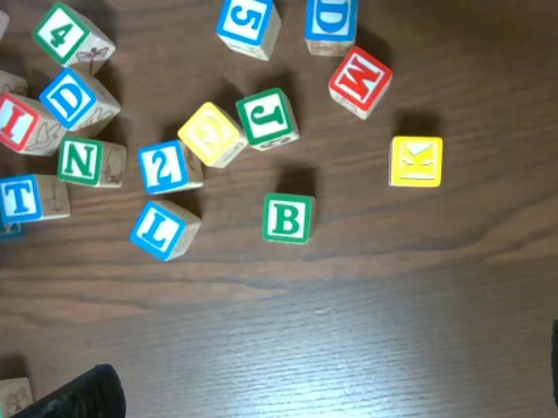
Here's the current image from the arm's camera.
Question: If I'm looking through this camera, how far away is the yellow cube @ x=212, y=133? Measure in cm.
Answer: Roughly 27 cm.

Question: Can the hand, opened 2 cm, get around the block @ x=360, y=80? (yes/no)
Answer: no

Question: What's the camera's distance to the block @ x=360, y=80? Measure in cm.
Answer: About 26 cm.

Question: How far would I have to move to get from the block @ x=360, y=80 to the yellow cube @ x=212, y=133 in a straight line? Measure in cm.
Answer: The distance is about 10 cm.

